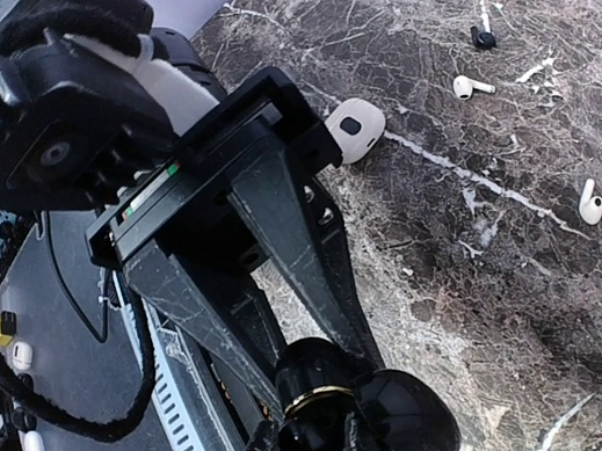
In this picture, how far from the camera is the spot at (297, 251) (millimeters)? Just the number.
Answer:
115
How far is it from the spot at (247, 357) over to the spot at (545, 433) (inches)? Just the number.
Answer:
7.7
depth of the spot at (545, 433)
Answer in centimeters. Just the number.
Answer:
18.4
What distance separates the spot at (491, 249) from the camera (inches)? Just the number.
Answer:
9.4
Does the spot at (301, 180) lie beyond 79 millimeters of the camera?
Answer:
yes
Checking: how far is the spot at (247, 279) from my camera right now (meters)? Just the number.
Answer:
0.166
